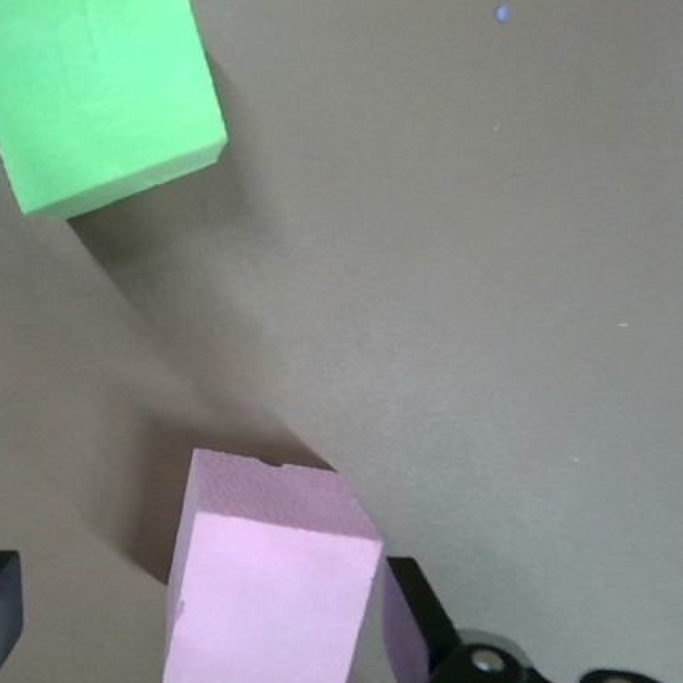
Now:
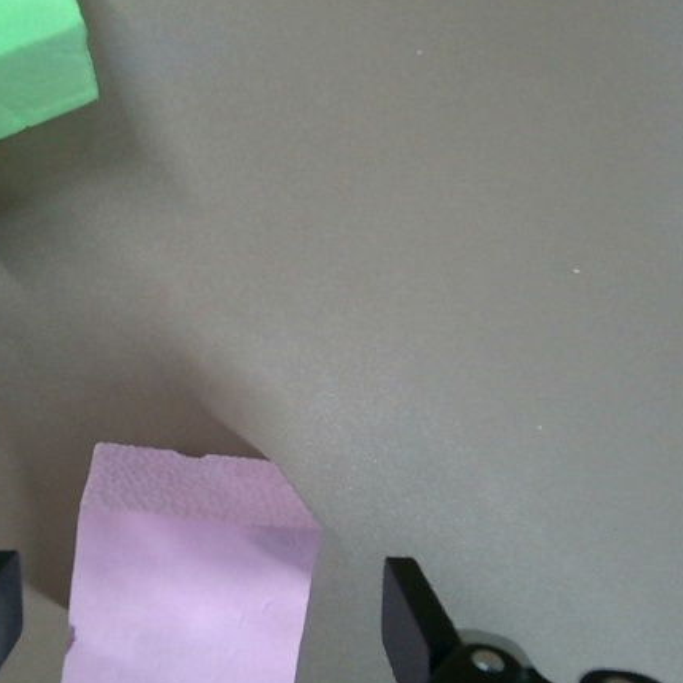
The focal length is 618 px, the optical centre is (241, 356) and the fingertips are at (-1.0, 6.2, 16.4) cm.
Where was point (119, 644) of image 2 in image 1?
[217, 618]
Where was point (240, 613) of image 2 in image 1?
[313, 602]
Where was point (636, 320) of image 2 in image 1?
[674, 369]
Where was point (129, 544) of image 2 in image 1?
[227, 540]
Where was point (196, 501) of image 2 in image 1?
[282, 510]
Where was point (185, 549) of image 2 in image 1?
[271, 547]
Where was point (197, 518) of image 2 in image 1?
[284, 525]
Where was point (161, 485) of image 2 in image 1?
[253, 493]
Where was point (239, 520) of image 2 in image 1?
[317, 528]
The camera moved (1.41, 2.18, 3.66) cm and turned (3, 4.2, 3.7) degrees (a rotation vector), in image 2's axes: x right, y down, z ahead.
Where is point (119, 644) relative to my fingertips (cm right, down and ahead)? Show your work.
In image 1: (217, 618)
Lens distortion: small
Without the rotation = (217, 618) rotated by (-3, -4.2, -3.7) degrees = (189, 661)
Shift in x = 189 - 119 = 70 px
Pixels from centre = 189 - 241 = -52 px
Depth = (focal length × move right - pixels from centre × move ahead) / shift = (618 × 1.41 - (-52) × 3.66) / 70 = (871.38 - (-190.32)) / 70 = 1061.7 / 70 = 15.2 cm
Right of the camera = (x - centre x) × depth / focal length = (119 - 241) × 15.2 / 618 = -3.0 cm
Down from the camera = (y - centre y) × depth / focal length = (644 - 356) × 15.2 / 618 = 7.1 cm
Offset = (right, down, depth) - fingertips = (-3.0, 7.1, 15.2) - (-1.0, 6.2, 16.4) = (-2.0, 0.9, -1.2) cm
Would closing now pinch that exact spot? yes
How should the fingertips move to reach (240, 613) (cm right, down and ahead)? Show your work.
In image 1: (313, 602)
Lens distortion: small
Without the rotation = (313, 602) rotated by (-3, -4.2, -3.7) degrees = (285, 635)
Shift in x = 285 - 240 = 45 px
Pixels from centre = 285 - 241 = 44 px
Depth = (focal length × move right - pixels from centre × move ahead) / shift = (618 × 1.41 - 44 × 3.66) / 45 = (871.38 - 161.04) / 45 = 710.34 / 45 = 15.8 cm
Right of the camera = (x - centre x) × depth / focal length = (240 - 241) × 15.8 / 618 = 0.0 cm
Down from the camera = (y - centre y) × depth / focal length = (613 - 356) × 15.8 / 618 = 6.6 cm
Offset = (right, down, depth) - fingertips = (0.0, 6.6, 15.8) - (-1.0, 6.2, 16.4) = (1.0, 0.4, -0.6) cm
Would closing now pinch that exact spot? yes
